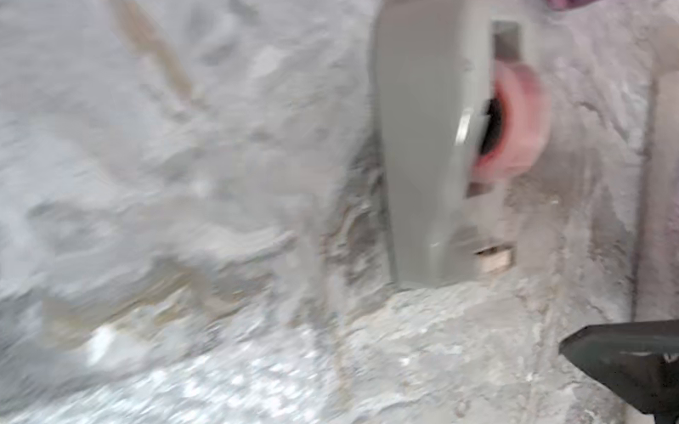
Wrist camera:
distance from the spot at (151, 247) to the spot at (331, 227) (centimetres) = 8.2
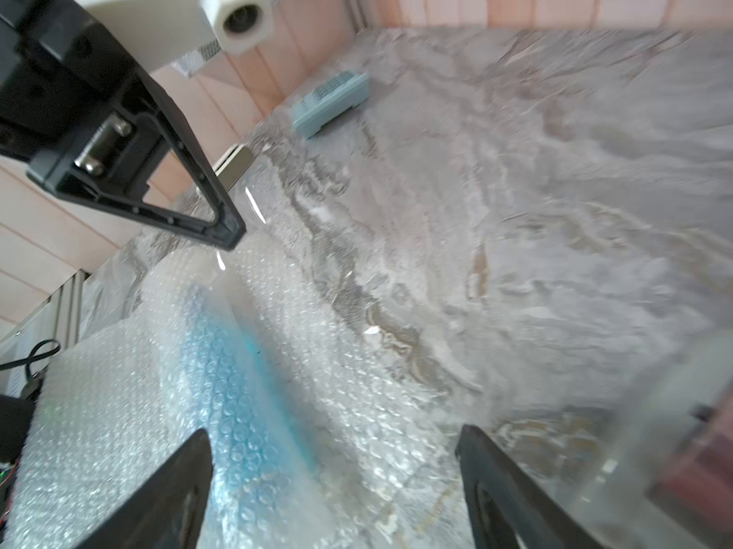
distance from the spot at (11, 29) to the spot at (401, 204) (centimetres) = 27.2
